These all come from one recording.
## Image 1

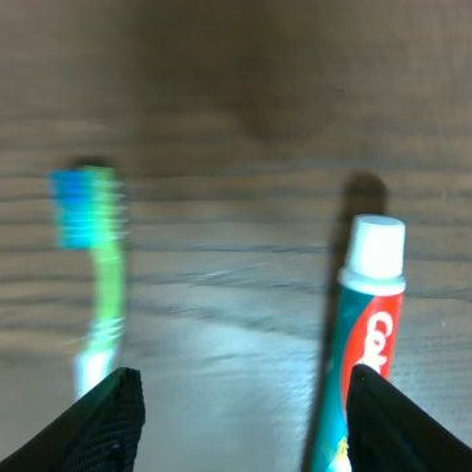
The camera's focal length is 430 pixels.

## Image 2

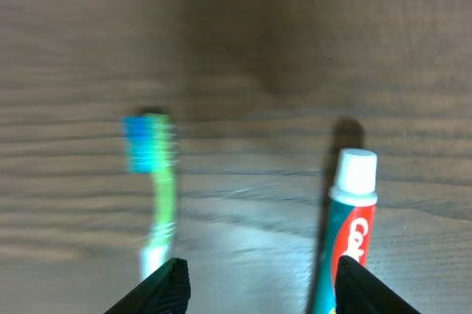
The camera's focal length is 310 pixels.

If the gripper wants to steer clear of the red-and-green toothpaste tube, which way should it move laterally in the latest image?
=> left
